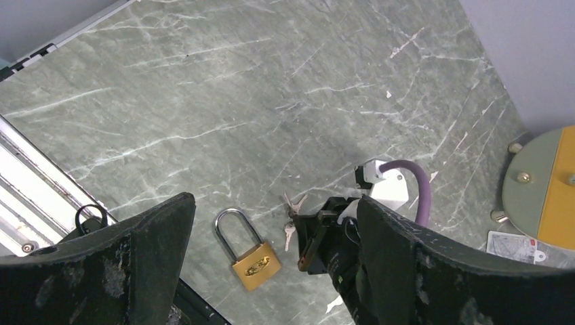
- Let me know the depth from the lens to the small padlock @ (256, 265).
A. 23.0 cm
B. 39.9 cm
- B. 39.9 cm
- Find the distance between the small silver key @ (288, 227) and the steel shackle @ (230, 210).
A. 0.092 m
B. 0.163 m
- A. 0.092 m
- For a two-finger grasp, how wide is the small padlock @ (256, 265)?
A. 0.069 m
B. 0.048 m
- B. 0.048 m
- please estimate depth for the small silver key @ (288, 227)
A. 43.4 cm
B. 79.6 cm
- A. 43.4 cm
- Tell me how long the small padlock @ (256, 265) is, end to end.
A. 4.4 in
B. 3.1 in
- A. 4.4 in
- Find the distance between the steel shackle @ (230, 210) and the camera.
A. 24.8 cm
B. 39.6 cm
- B. 39.6 cm
